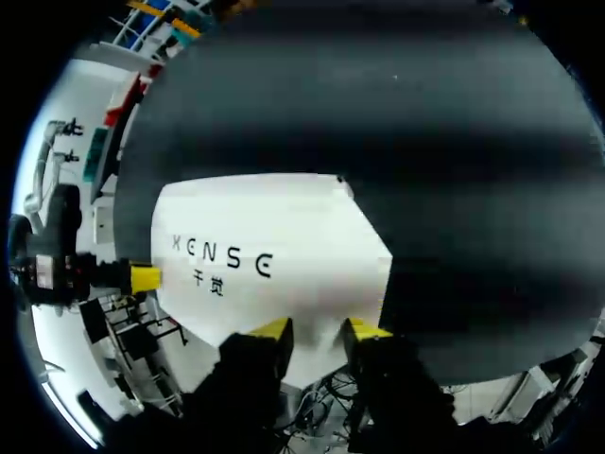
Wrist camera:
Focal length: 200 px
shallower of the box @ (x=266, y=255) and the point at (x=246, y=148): the box @ (x=266, y=255)
